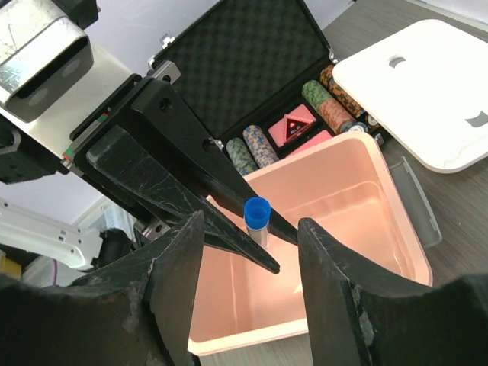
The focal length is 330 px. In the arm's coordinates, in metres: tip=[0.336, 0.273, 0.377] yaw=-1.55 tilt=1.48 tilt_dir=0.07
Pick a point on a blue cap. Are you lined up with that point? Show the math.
Blue cap: pixel (257, 212)
Where the gripper would land if it went straight down: (389, 338)
Offset right in the picture: about -0.001 m
Offset up in the picture: about 0.008 m
Picture right, in the arm's axes = (cos(yaw), sin(yaw)) = (cos(-1.55), sin(-1.55)) = (0.021, -1.000)
Picture up, in the arm's axes = (-sin(yaw), cos(yaw)) = (1.000, 0.021)
Move = offset right * picture right + offset up * picture up = -0.001 * (0.021, -1.000) + 0.008 * (1.000, 0.021) = (0.008, 0.001) m
New position = tip + move = (0.336, 0.273) + (0.008, 0.001) = (0.344, 0.274) m
Distance to move = sqrt(0.008^2 + 0.001^2) = 0.008 m
Lined up (within 0.02 m)? 0.008 < 0.02, so yes
